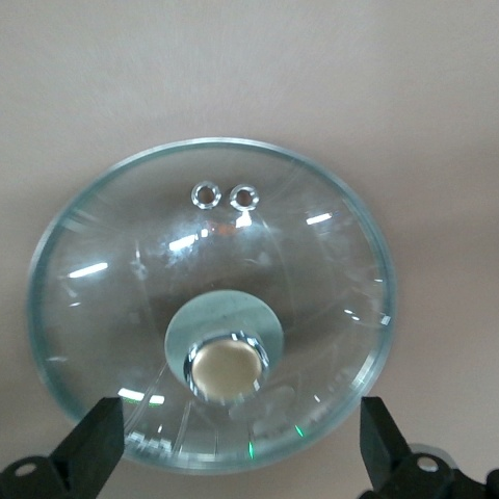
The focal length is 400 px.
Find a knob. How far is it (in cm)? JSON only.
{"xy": [229, 370], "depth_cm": 21.5}
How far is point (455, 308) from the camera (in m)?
0.29
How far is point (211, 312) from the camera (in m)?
0.23
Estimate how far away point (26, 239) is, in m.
0.23
